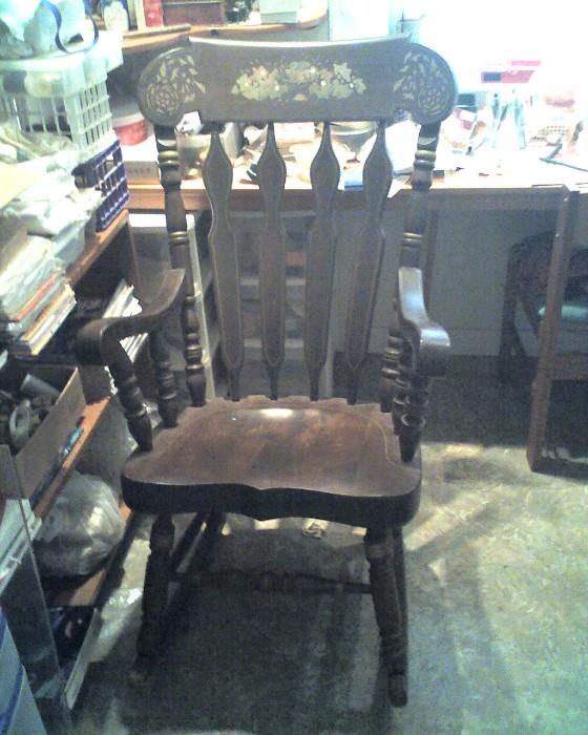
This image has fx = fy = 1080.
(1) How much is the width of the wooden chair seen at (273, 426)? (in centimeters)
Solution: 67 cm
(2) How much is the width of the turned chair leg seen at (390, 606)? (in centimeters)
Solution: 6 cm
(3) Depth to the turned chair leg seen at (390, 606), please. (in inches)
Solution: 79 in
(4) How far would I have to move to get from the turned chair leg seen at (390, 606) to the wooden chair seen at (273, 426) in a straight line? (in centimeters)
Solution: 41 cm
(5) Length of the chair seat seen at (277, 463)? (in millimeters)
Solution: 531 mm
